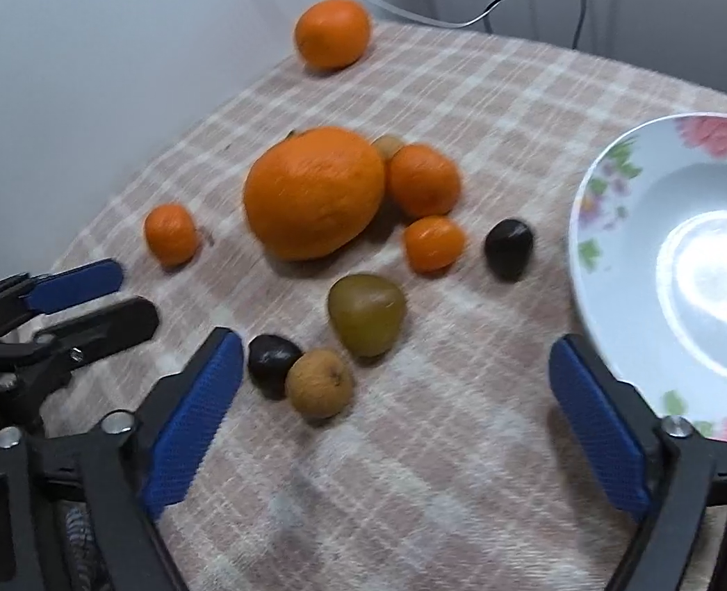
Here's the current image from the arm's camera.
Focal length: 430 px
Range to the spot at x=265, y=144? Estimated at 30.6 centimeters.
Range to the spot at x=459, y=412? Estimated at 15.8 centimeters.
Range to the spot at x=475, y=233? Estimated at 20.5 centimeters.
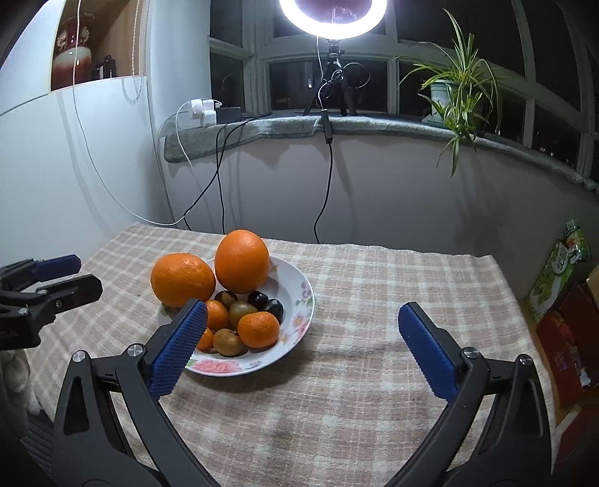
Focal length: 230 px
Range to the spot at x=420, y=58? Estimated at 77.3 centimeters.
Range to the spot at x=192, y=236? Estimated at 41.9 centimeters.
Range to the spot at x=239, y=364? Estimated at 17.9 centimeters.
